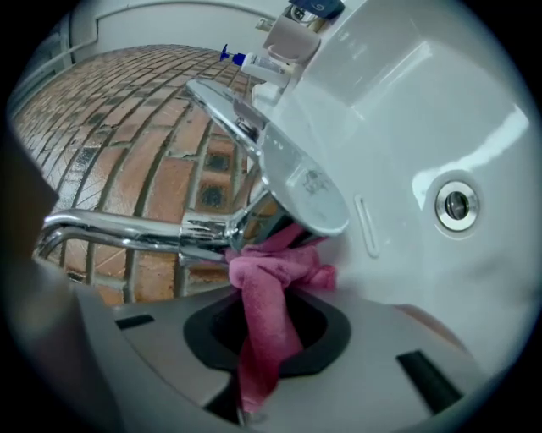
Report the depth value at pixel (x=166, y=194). Maybe 13.8 cm.
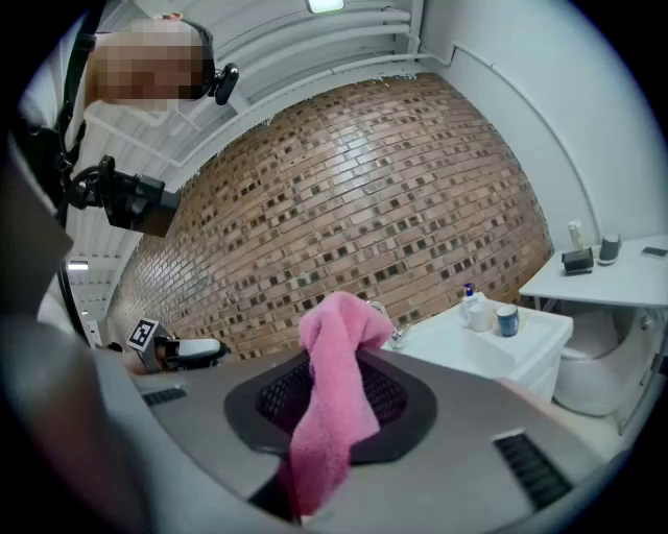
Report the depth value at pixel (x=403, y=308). Maybe 71.9 cm.
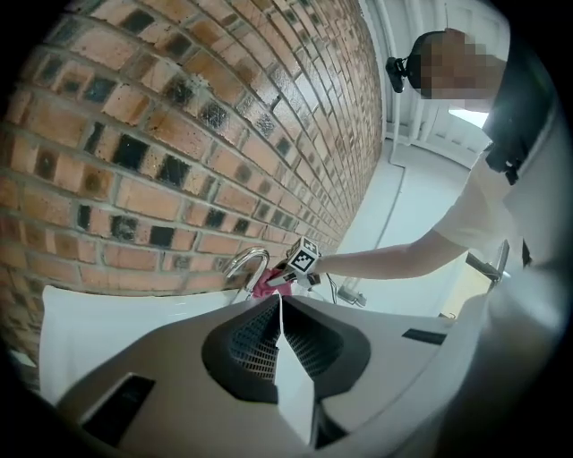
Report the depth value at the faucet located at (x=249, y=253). Maybe 28.5 cm.
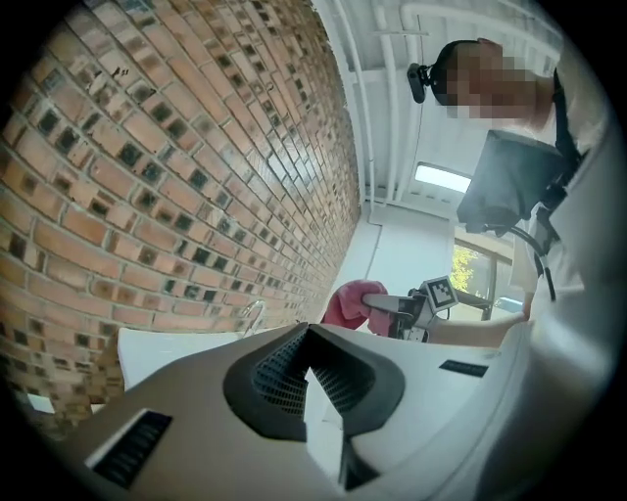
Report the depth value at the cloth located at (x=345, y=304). Maybe 30.4 cm.
